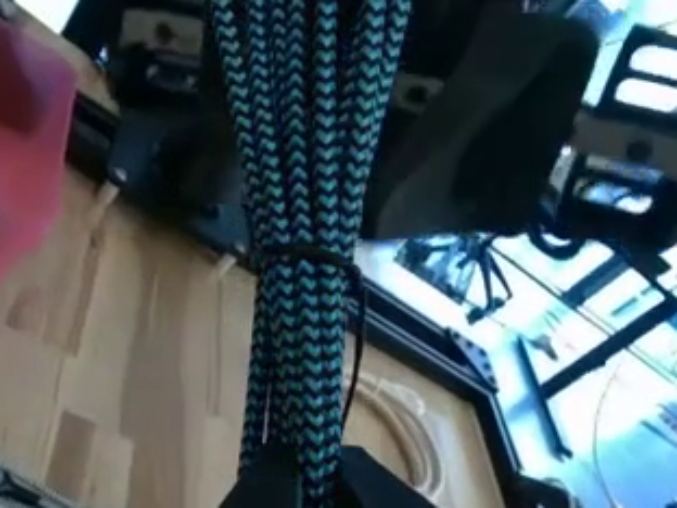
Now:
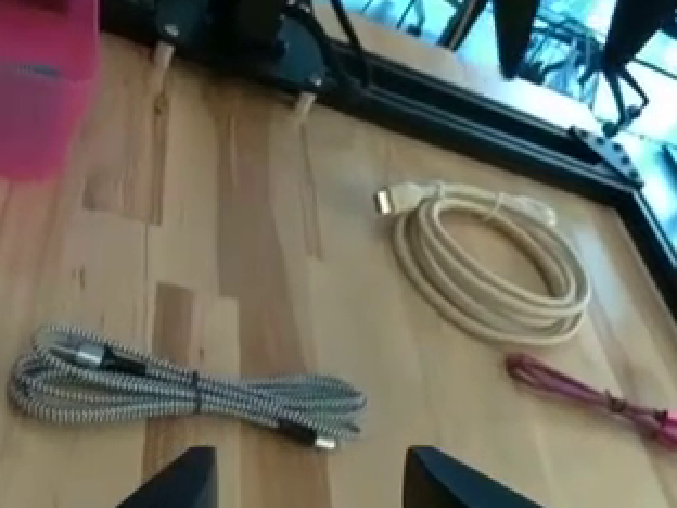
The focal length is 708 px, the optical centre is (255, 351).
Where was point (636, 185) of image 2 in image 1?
[493, 390]
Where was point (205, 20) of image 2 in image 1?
[151, 170]
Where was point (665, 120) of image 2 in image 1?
[523, 314]
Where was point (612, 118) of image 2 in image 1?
[481, 304]
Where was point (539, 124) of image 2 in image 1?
[422, 320]
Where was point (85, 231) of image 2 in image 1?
[4, 349]
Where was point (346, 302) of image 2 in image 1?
[232, 459]
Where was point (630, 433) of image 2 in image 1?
out of view
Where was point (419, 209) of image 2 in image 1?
hidden
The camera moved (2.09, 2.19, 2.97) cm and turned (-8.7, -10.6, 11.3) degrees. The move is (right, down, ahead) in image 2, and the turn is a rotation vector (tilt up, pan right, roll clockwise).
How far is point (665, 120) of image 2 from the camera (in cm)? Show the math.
Same point in image 1: (523, 314)
Lens distortion: small
Corrected for the turn = (523, 314) rotated by (8.7, 10.6, -11.3) degrees = (669, 123)
Shift in x = 669 − 665 = 4 px, too small to triangulate
Depth ≈ 330.0 cm
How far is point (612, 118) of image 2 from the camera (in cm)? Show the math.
Same point in image 1: (481, 304)
Lens distortion: small
Corrected for the turn = (481, 304) rotated by (8.7, 10.6, -11.3) degrees = (618, 123)
Shift in x = 618 − 612 = 6 px, too small to triangulate
Depth ≈ 312.4 cm
